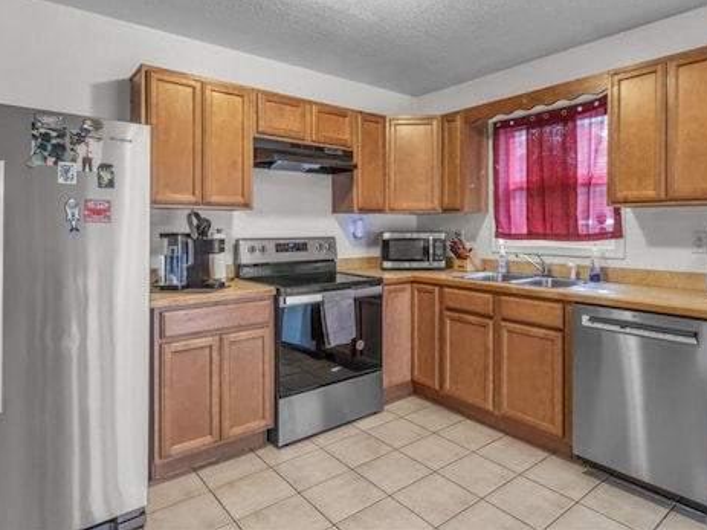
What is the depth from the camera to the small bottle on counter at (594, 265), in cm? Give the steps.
Edges: (595, 249), (594, 282)
Physical size across the line of sight ≈ 22.2 cm
Size in the image = √((595 − 594)² + (282 − 249)²) = 33 px
Focal length ≈ 460 px
Distance from the camera = focal length × physical size / size in the image = 460 × 22.2 / 33 = 309.5 cm
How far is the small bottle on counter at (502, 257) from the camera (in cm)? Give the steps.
Edges: (502, 239), (502, 275)
Physical size across the line of sight ≈ 28.0 cm
Size in the image = 275 − 239 = 36 px
Distance from the camera = focal length × physical size / size in the image = 460 × 28.0 / 36 = 357.8 cm
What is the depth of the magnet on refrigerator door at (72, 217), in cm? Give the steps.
Edges: (72, 197), (73, 233)
Physical size across the line of sight ≈ 14.6 cm
Size in the image = √((73 − 72)² + (233 − 197)²) = 36 px
Distance from the camera = focal length × physical size / size in the image = 460 × 14.6 / 36 = 186.6 cm
